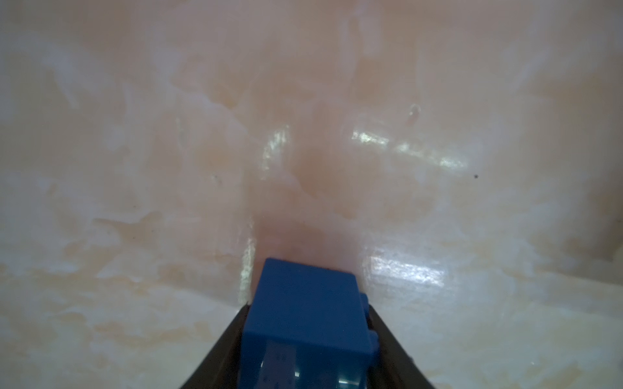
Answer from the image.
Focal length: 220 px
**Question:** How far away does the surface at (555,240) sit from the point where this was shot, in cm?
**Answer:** Looks like 8.5 cm.

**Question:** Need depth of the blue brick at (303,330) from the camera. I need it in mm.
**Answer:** 68 mm.

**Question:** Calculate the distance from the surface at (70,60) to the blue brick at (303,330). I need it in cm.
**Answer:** Roughly 11.1 cm in a straight line.

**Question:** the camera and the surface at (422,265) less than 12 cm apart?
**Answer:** Yes.

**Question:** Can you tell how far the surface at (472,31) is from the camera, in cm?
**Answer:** The surface at (472,31) sits about 6.5 cm away.

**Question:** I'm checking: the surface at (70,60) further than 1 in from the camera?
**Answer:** Yes.

